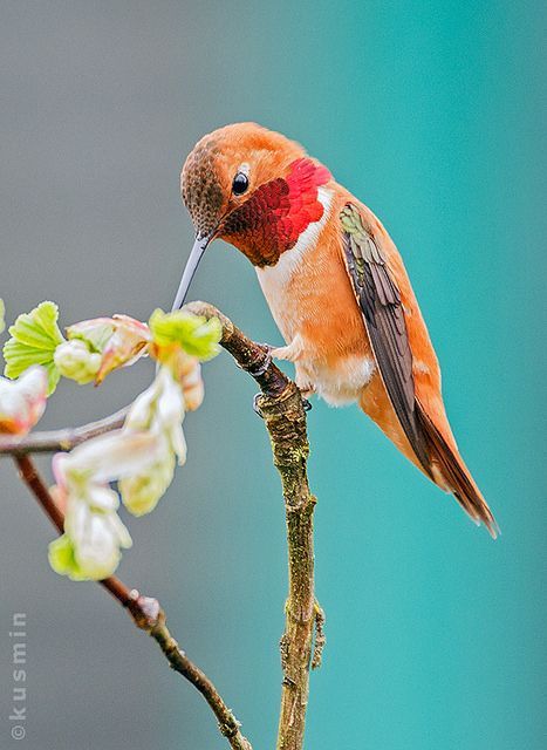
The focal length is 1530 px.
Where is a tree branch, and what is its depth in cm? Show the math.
Position in the image: (144, 616)
Opposite edges: (15, 457), (250, 748)
Size in pixels = √((250 - 15)² + (748 - 457)²) = 374 px
Actual size ≈ 5.7 cm
Depth = focal length × actual size / size in pixels = 1530 × 5.7 / 374 = 23.3 cm
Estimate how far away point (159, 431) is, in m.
0.220
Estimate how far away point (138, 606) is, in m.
0.233
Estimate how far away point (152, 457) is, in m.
0.219
